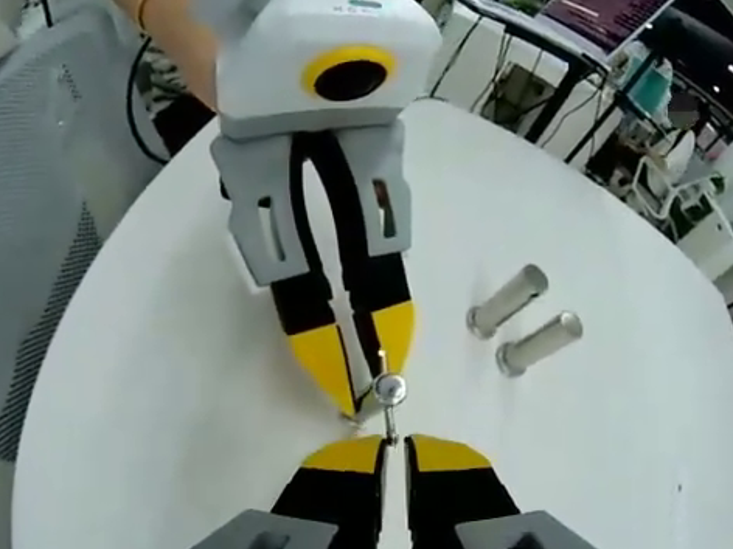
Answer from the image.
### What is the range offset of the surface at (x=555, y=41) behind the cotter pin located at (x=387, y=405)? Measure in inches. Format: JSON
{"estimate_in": 8.9}

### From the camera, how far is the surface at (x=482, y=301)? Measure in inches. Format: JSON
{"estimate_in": 9.3}

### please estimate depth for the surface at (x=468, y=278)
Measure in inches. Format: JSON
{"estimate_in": 9.6}

